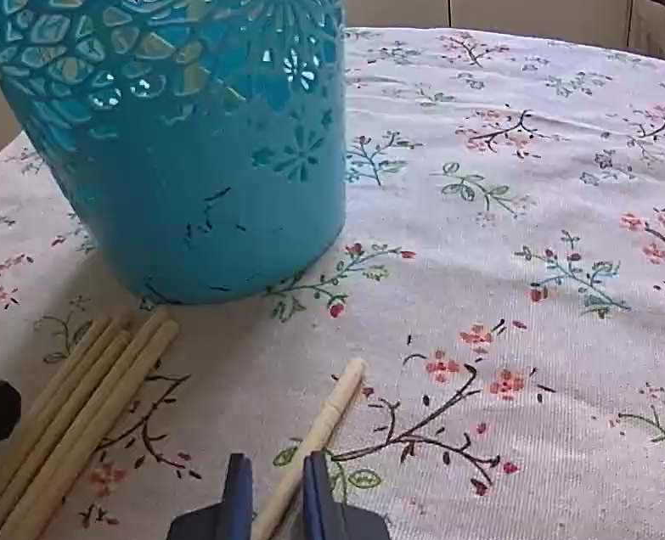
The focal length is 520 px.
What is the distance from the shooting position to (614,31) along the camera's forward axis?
2.800 feet

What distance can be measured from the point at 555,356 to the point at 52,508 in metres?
0.153

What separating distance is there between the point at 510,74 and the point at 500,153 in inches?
3.93

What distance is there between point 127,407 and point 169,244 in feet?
0.171

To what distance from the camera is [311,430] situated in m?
0.135

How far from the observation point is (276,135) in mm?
145

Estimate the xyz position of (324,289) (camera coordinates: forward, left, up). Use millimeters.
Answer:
(176, 3, -7)

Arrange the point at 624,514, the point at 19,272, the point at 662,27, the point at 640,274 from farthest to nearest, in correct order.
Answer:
the point at 662,27 > the point at 19,272 > the point at 640,274 > the point at 624,514

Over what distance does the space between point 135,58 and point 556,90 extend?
24.8cm

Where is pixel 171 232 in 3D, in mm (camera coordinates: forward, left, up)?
(152, 48, 12)

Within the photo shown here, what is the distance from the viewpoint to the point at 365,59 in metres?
0.325

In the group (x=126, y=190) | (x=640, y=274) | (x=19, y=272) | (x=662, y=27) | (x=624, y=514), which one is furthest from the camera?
(x=662, y=27)

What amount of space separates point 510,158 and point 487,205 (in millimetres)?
40

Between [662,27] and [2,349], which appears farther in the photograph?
[662,27]

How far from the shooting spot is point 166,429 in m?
0.140

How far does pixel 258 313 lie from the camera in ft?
0.558

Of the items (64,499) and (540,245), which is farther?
(540,245)

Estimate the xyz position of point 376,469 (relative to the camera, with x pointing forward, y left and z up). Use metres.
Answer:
(0.125, -0.012, -0.050)

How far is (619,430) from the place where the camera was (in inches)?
4.86

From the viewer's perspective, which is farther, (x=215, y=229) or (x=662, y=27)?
(x=662, y=27)

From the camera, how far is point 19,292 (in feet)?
0.634

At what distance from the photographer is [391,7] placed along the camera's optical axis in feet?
3.248

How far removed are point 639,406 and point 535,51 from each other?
27.7 cm
